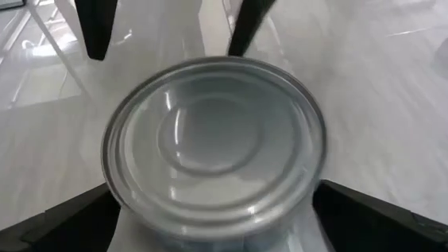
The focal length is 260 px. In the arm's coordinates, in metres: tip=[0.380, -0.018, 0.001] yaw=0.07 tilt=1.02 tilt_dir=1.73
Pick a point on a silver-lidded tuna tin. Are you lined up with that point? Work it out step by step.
Silver-lidded tuna tin: at (205, 172)
Where the gripper would land if lowered straight down: (219, 190)
Gap right in the picture ~ -0.003 m
Gap up in the picture ~ -0.007 m, after correcting for the viewing angle (in raw pixels, the point is above the landing spot)
Picture right, in the arm's axes = (cos(yaw), sin(yaw)) = (cos(0.07), sin(0.07)) = (0.998, 0.070)
Picture up, in the arm's axes = (-sin(yaw), cos(yaw)) = (-0.070, 0.998)
Move = gap right * picture right + gap up * picture up = -0.003 * (0.998, 0.070) + (-0.007) * (-0.070, 0.998) = (-0.003, -0.007) m
New position = tip + move = (0.380, -0.018) + (-0.003, -0.007) = (0.377, -0.025) m
Distance to move = sqrt((-0.003)**2 + (-0.007)**2) = 0.008 m
Lined up (within 0.02 m)? 0.008 < 0.02, so yes
